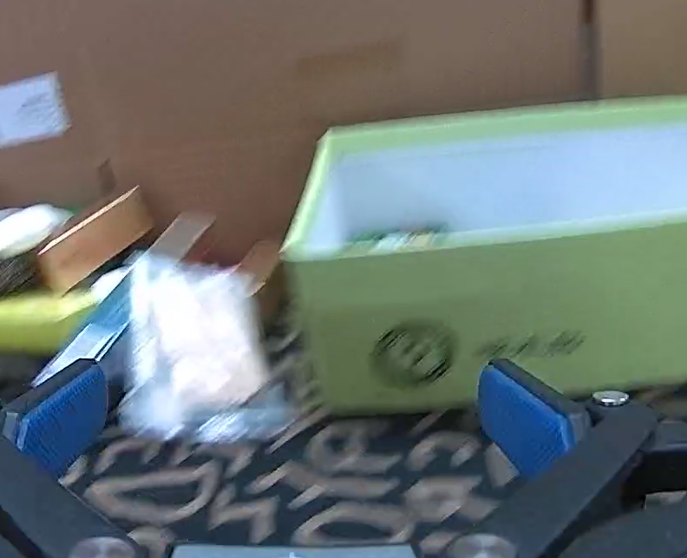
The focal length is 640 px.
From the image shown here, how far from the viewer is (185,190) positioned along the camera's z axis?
434 mm

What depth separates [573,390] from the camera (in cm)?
29.6

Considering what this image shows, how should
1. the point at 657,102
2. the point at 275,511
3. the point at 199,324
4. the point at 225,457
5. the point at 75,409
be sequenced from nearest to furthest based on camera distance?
the point at 75,409 < the point at 275,511 < the point at 225,457 < the point at 199,324 < the point at 657,102

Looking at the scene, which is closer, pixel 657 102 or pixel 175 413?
pixel 175 413

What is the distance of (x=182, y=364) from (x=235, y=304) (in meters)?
0.047

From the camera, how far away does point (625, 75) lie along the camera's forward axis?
40.6 centimetres

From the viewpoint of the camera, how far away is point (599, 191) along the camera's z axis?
0.402 m

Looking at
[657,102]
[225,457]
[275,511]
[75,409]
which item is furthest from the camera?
[657,102]

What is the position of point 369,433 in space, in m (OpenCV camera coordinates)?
(0.012, 0.072, 0.296)

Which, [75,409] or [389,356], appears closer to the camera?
[75,409]

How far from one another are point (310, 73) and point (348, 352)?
7.83 inches

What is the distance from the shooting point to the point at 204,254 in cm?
45.6

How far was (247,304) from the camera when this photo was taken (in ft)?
1.143

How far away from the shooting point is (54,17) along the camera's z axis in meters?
0.371

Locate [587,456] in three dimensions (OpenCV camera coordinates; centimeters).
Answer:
(3.2, 2.3, 7.8)

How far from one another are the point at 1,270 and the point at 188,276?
125 millimetres

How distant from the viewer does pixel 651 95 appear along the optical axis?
16.22 inches

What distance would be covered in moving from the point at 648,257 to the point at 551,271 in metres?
0.044

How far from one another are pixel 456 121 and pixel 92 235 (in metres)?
0.241

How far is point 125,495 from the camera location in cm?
26.7

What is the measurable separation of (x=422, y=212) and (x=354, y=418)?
164 mm

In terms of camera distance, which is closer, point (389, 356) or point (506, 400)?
point (506, 400)

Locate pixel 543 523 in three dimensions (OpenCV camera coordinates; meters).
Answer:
(0.022, 0.027, 0.064)
